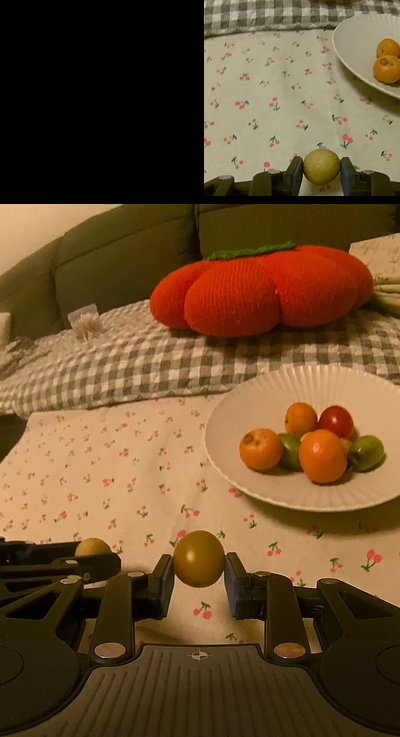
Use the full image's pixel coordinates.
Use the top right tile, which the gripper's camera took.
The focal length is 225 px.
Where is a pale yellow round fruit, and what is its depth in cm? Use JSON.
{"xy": [321, 167], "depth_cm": 14.2}
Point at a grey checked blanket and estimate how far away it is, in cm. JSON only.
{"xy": [204, 4], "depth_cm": 32.4}
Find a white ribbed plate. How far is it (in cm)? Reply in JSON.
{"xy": [355, 43], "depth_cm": 31.2}
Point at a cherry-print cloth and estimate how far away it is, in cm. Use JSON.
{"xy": [235, 94], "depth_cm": 26.2}
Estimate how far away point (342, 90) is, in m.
0.277
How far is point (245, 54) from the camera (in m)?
0.314
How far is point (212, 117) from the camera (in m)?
0.236
